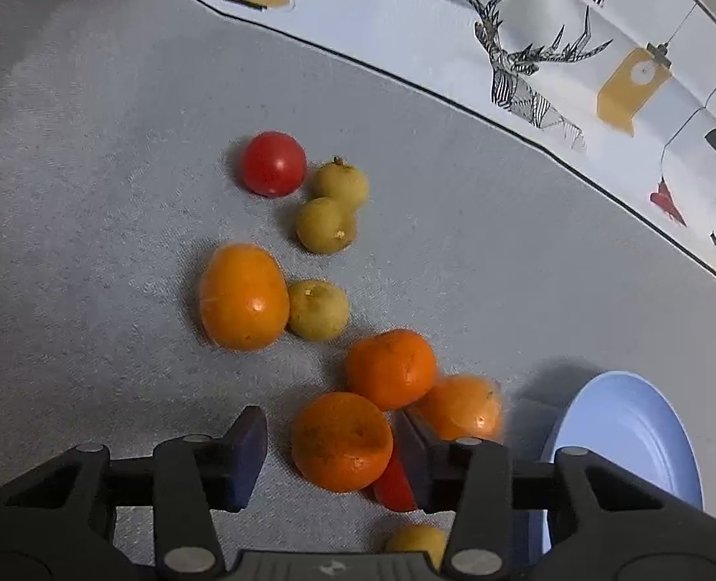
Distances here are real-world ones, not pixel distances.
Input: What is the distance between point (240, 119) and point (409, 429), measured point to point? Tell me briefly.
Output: Around 193 mm.
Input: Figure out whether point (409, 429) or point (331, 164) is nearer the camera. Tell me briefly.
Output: It's point (409, 429).
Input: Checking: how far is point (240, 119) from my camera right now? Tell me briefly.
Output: Roughly 244 mm from the viewpoint.
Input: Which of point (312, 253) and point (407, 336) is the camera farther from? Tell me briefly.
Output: Point (312, 253) is deeper.
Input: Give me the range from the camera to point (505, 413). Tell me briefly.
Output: I'd say 253 mm.
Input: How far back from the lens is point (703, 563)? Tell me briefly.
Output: Approximately 50 mm.
